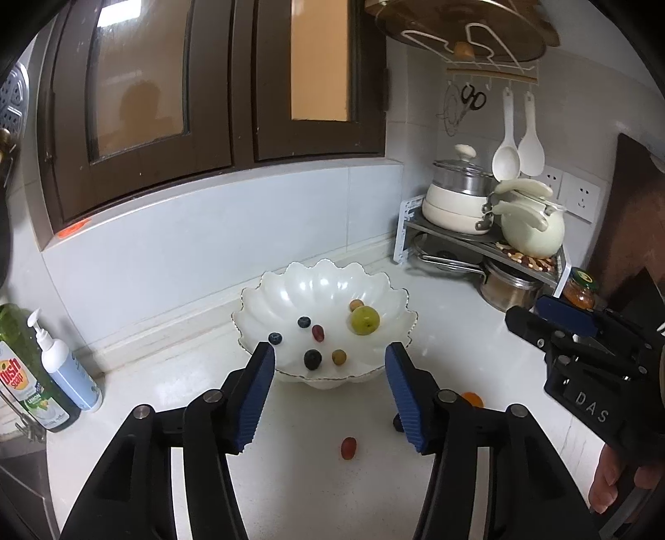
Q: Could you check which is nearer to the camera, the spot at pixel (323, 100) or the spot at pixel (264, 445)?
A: The spot at pixel (264, 445)
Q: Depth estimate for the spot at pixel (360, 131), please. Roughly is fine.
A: ~0.54 metres
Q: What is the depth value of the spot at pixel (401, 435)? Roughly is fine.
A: ~0.27 metres
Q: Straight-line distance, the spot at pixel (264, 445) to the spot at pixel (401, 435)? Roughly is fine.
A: ~0.17 metres
